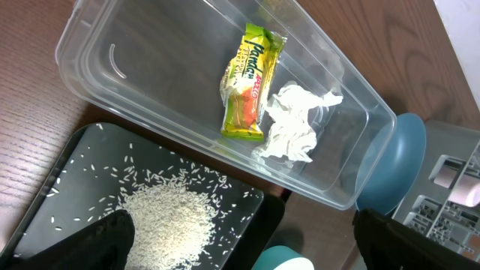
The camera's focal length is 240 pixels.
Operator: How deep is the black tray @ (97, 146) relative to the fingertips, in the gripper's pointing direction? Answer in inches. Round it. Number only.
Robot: 5
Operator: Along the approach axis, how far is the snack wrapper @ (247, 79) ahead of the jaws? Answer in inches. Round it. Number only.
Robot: 7
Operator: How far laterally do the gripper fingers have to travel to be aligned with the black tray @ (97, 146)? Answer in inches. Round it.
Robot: left by 6
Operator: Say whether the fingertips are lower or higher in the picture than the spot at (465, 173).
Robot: lower
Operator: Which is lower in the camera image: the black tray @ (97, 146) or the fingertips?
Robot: the fingertips
